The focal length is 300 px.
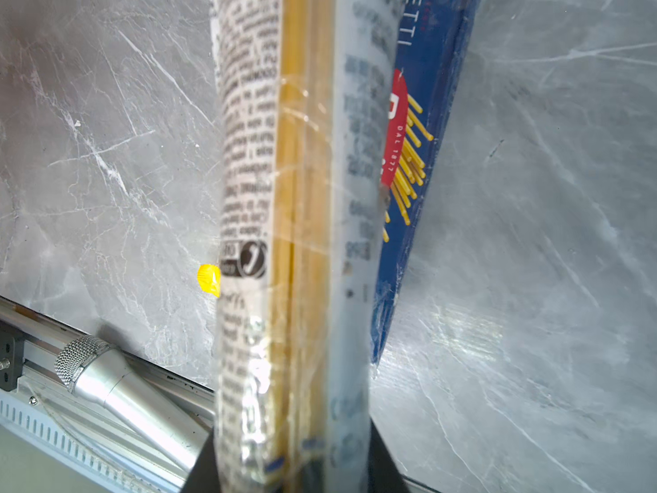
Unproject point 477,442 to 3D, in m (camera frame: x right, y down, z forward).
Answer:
(0.107, 0.134, 0.233)

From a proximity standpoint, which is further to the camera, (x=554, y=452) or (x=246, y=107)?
(x=554, y=452)

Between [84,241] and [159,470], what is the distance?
0.754ft

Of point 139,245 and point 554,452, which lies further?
point 139,245

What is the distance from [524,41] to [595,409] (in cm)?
22.9

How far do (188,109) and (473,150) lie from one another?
0.742 feet

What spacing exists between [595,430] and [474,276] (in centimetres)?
12.0

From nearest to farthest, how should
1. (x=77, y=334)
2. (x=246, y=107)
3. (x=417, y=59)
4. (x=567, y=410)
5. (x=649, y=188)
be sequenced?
(x=246, y=107) → (x=417, y=59) → (x=649, y=188) → (x=567, y=410) → (x=77, y=334)

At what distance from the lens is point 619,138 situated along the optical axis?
199mm

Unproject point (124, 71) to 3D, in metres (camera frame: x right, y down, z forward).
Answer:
(-0.187, -0.149, 0.255)

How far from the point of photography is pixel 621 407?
21.5 cm

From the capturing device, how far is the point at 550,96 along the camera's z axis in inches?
8.00

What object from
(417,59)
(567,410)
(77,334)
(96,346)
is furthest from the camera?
(77,334)

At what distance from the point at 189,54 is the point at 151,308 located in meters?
0.218

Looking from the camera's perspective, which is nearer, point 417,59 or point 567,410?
point 417,59

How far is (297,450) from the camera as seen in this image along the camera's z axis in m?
0.053

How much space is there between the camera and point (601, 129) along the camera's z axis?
200mm

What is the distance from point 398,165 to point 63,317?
36.6 centimetres

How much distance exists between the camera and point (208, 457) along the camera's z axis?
5.9 centimetres

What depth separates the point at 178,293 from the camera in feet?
0.881

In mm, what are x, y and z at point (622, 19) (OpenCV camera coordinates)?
(172, -125, 193)

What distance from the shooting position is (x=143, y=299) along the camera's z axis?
0.277m

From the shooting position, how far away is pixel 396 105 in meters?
0.181
